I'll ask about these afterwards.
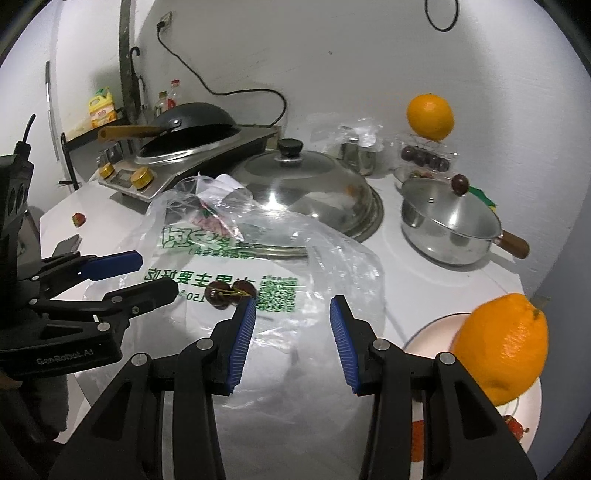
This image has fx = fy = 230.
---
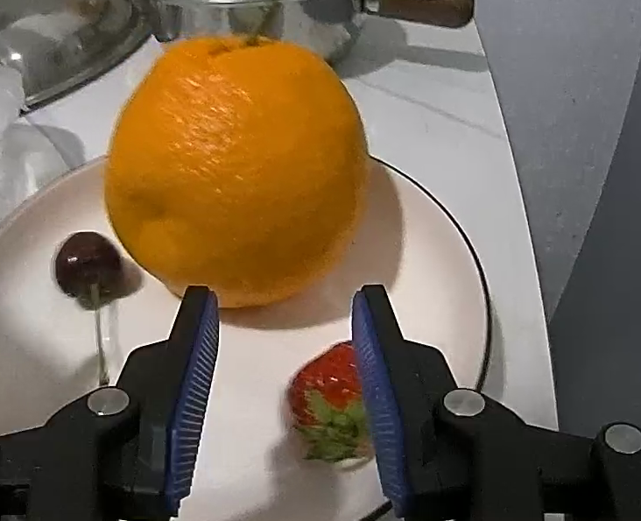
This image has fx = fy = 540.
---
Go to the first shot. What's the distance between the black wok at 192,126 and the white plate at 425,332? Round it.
0.60 meters.
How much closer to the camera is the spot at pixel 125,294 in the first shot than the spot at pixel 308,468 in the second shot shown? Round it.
0.05 meters.
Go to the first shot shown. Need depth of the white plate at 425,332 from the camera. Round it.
0.16 meters.
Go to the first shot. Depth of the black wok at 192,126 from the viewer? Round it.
0.47 meters.
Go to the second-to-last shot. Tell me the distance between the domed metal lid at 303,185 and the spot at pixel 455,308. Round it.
0.26 meters.
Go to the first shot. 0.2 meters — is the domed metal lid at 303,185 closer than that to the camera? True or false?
False.
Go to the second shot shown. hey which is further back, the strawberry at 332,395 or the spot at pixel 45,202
The spot at pixel 45,202.
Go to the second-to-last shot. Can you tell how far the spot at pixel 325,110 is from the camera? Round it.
0.53 meters.
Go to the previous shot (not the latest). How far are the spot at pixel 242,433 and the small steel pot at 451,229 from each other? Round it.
0.30 meters.
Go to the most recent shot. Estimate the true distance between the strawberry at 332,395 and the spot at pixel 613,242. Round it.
0.43 meters.
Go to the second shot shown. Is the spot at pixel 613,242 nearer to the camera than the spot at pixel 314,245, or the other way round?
The spot at pixel 314,245.
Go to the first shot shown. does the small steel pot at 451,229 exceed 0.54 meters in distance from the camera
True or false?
False.
